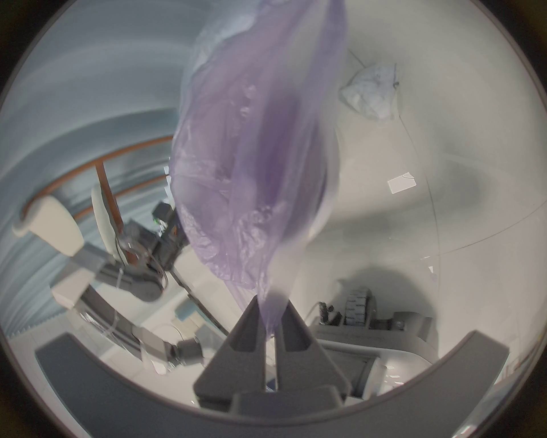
**Question:** Estimate depth: the spot at pixel column 176, row 317.
**Answer:** Approx. 2.628 meters.

**Question:** Find the distance between the spot at pixel column 393, row 302 and the camera.
**Answer:** Approx. 0.340 meters.

**Question:** From the camera, how far is the spot at pixel column 399, row 279?
**Answer:** Approx. 0.312 meters.

**Question:** Distance from camera: which is greater, the spot at pixel column 336, row 296 or the spot at pixel column 380, row 155?
**Answer:** The spot at pixel column 336, row 296.

**Question:** So how far away from us is the spot at pixel column 328, row 318 in this picture?
**Answer:** Approx. 0.406 meters.

**Question:** Estimate depth: the spot at pixel column 334, row 228.
**Answer:** Approx. 0.376 meters.

**Question:** How far is it from the spot at pixel column 334, row 228 over to the spot at pixel column 176, row 317?
**Answer:** Approx. 3.970 meters.

